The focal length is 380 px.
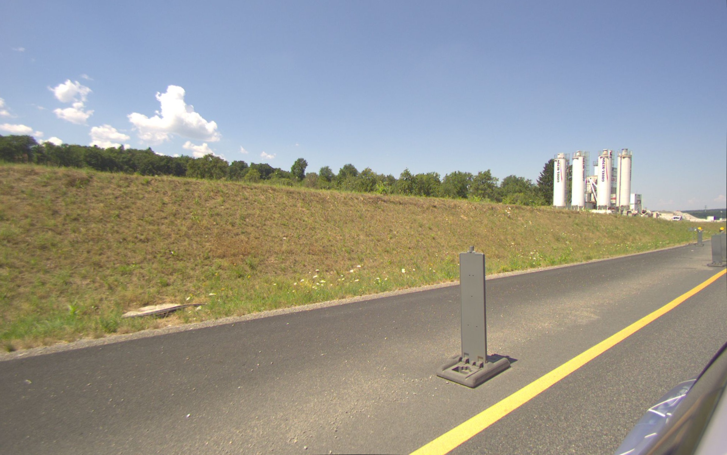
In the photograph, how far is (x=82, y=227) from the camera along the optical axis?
30.2 feet

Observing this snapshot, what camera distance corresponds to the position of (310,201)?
1510 cm

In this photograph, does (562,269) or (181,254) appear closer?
(181,254)

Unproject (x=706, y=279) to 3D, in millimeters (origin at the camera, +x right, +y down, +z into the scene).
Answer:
(9728, 1502, 10513)

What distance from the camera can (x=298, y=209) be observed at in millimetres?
14098

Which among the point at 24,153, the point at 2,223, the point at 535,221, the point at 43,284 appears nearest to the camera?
the point at 43,284

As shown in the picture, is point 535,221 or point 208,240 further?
point 535,221

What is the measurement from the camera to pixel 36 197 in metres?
9.33

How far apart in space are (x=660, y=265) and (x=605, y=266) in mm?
2413

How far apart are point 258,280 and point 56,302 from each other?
161 inches

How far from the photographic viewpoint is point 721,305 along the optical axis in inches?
278

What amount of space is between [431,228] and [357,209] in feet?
12.8

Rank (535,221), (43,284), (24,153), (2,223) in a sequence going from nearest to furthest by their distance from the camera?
(43,284)
(2,223)
(24,153)
(535,221)

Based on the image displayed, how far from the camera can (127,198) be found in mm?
10664

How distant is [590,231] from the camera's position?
1172 inches

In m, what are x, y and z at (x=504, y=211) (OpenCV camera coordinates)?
(9.51, -0.71, 24.52)

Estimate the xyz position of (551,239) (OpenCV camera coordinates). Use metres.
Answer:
(12.18, 0.99, 23.73)

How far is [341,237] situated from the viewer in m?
13.7

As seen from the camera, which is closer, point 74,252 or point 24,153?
point 74,252

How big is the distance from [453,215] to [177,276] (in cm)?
1472

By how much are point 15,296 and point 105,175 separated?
4.85 meters

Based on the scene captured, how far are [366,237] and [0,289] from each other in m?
10.2

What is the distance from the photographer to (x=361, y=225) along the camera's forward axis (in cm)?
1512
